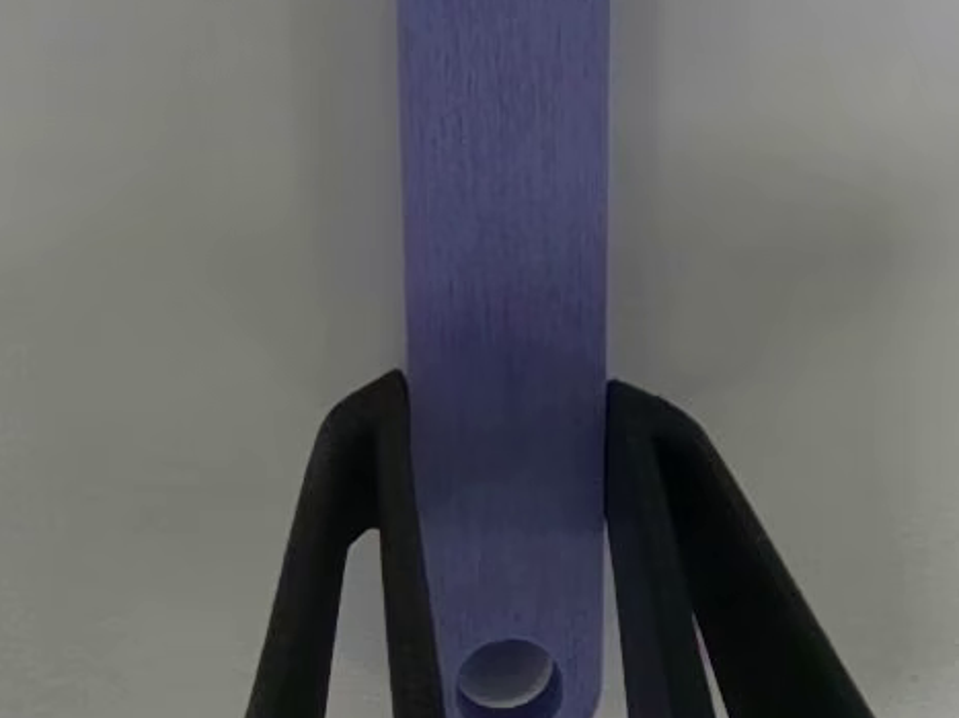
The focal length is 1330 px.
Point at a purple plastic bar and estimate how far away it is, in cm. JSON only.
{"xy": [506, 5], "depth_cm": 10.3}
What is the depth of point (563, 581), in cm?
11.9
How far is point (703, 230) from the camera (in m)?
0.127
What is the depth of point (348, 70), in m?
0.121
